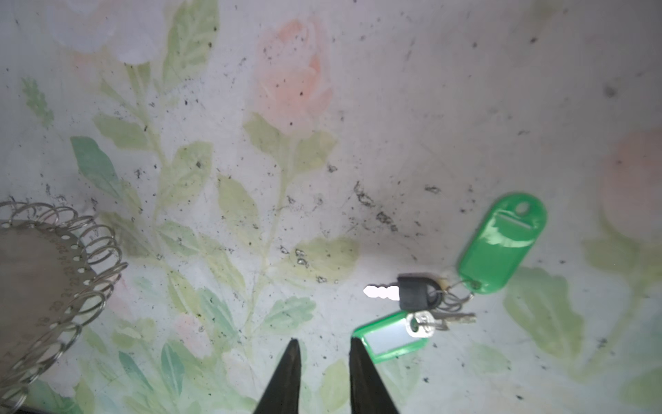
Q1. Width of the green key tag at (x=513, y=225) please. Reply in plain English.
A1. Side to side, the width of the green key tag at (x=513, y=225) is about 0.023 m.

